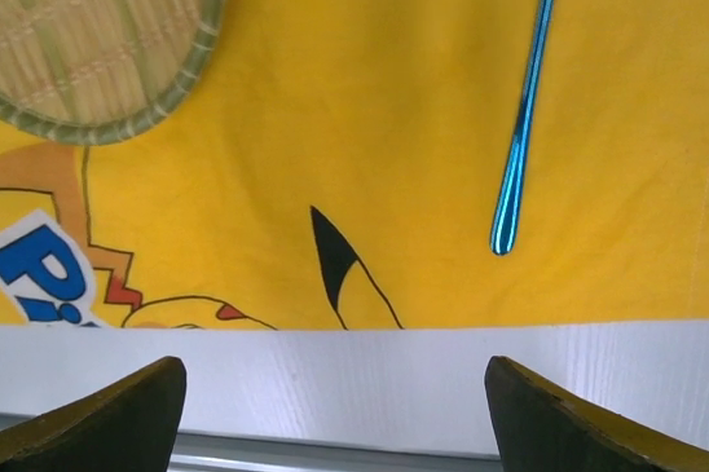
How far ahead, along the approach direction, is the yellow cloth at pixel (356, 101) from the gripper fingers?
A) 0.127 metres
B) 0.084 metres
A
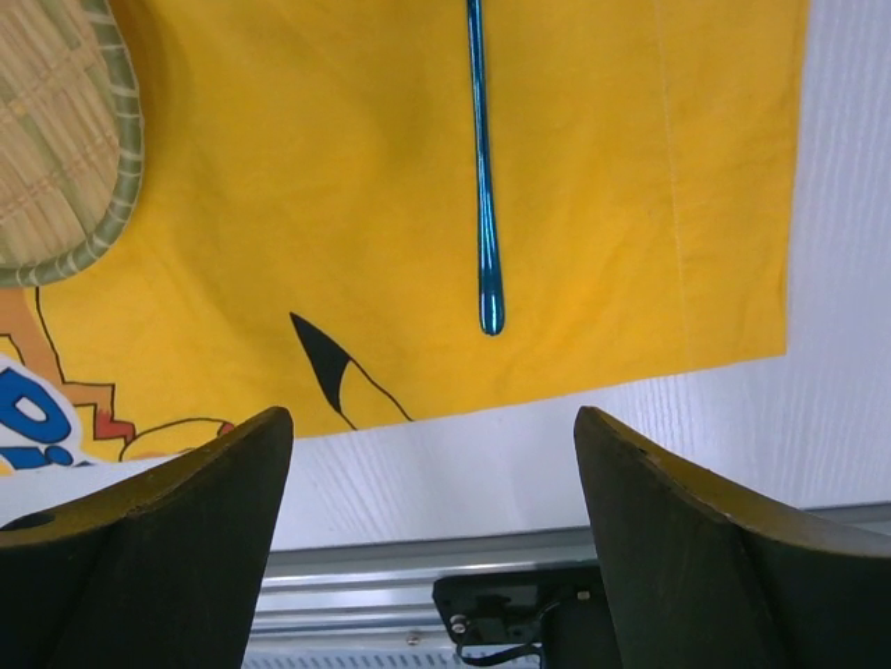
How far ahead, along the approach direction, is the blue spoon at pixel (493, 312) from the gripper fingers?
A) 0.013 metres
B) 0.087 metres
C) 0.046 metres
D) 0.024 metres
B
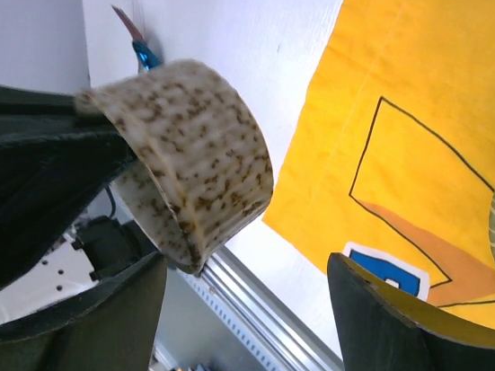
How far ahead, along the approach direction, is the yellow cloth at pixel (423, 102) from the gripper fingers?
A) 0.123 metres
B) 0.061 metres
A
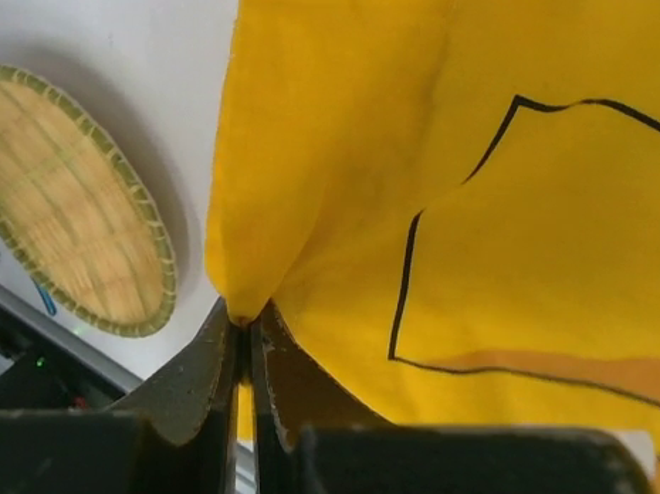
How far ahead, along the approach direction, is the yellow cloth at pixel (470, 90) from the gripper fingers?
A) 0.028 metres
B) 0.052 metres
B
